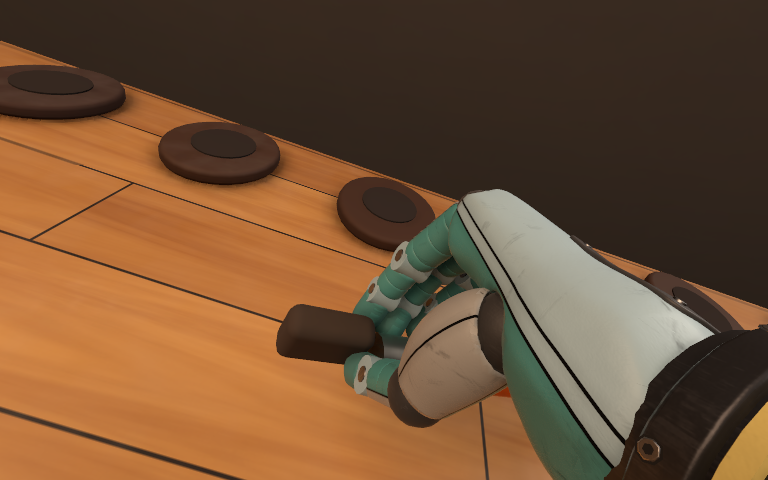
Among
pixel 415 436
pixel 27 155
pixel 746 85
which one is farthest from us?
pixel 746 85

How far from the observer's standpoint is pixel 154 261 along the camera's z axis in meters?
0.293

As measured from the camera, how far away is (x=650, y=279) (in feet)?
1.691

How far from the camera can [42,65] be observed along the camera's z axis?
47.3 centimetres

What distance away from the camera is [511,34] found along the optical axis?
62.9cm

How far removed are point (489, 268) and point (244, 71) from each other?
782 mm

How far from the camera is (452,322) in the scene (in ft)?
0.325

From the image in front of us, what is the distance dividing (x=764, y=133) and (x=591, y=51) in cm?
36.5

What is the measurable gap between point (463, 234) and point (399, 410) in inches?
2.50

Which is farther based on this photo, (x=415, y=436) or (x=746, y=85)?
(x=746, y=85)

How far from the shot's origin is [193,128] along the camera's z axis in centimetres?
46.0

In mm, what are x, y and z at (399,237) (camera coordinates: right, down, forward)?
(17, -3, 400)

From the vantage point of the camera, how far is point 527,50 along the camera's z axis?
63.9 cm

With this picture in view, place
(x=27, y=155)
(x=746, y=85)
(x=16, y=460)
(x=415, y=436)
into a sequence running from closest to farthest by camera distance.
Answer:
(x=16, y=460), (x=415, y=436), (x=27, y=155), (x=746, y=85)

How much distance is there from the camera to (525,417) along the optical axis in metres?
0.080

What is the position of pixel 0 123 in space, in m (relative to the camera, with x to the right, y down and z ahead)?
(-0.406, -0.123, 0.377)

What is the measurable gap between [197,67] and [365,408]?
775mm

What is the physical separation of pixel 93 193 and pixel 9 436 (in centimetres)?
22.8

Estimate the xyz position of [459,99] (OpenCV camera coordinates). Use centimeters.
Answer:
(14.8, -27.6, 69.8)

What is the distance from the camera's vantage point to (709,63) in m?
0.612

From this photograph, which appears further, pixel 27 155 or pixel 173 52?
pixel 173 52

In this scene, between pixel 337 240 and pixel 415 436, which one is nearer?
pixel 415 436

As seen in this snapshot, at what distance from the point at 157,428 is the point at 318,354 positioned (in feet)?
0.365
